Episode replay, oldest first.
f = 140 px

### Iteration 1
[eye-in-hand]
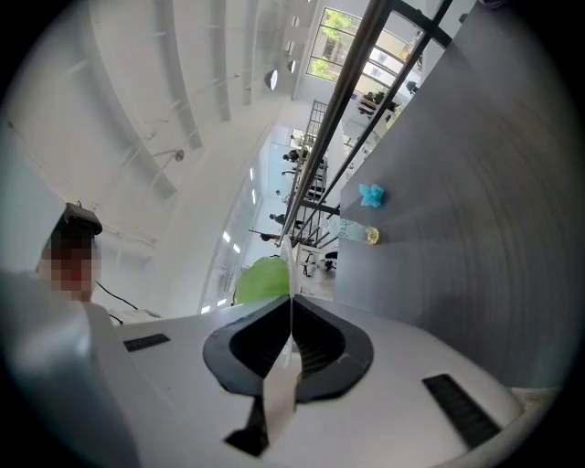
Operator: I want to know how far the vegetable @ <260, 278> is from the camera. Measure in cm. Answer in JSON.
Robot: {"answer_cm": 12}

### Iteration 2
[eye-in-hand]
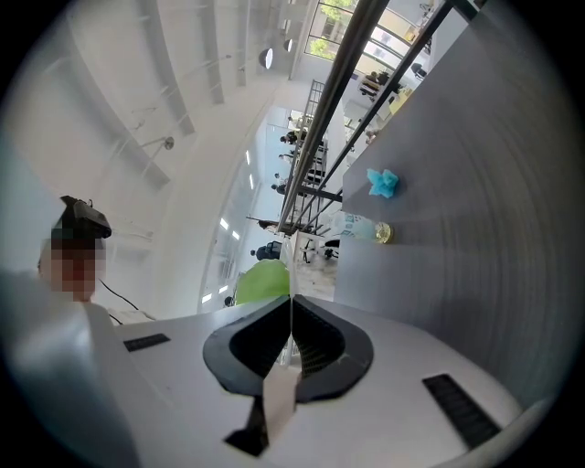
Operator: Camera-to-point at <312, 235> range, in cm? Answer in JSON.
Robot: {"answer_cm": 184}
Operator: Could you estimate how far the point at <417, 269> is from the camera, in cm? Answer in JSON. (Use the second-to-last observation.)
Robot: {"answer_cm": 25}
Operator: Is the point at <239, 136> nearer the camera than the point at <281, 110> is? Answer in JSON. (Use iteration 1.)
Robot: {"answer": true}

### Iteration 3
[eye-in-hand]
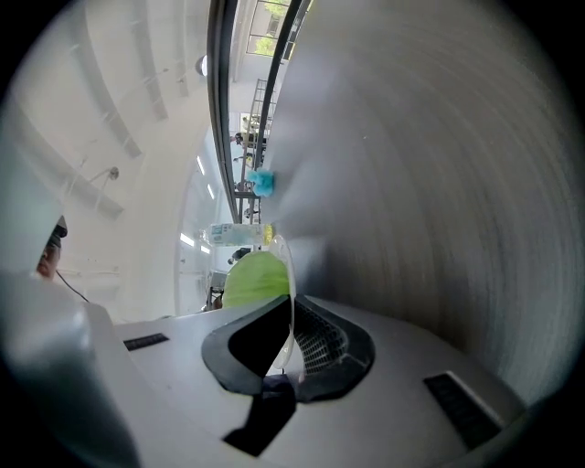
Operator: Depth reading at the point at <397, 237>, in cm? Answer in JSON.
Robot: {"answer_cm": 5}
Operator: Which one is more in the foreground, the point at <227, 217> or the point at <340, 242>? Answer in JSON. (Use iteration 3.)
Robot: {"answer": "point at <340, 242>"}
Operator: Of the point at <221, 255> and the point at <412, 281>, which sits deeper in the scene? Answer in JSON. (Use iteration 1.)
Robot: {"answer": "point at <221, 255>"}
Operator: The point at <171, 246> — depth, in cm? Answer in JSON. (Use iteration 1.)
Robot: {"answer_cm": 208}
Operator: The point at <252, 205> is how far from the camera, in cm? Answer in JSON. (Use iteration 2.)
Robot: {"answer_cm": 417}
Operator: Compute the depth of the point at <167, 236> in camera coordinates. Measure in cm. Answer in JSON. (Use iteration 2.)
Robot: {"answer_cm": 203}
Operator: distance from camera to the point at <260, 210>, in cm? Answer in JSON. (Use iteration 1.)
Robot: {"answer_cm": 436}
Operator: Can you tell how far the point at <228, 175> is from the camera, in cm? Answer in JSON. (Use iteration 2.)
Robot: {"answer_cm": 257}
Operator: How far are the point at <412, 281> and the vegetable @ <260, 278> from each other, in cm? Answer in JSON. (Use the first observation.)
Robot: {"answer_cm": 34}
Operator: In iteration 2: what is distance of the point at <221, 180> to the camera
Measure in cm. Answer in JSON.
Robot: {"answer_cm": 251}
